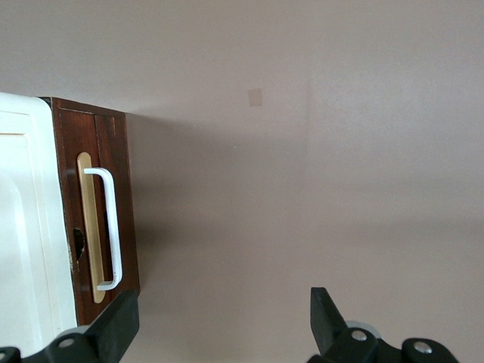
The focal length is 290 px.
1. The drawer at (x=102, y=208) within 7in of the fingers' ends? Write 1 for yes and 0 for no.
0
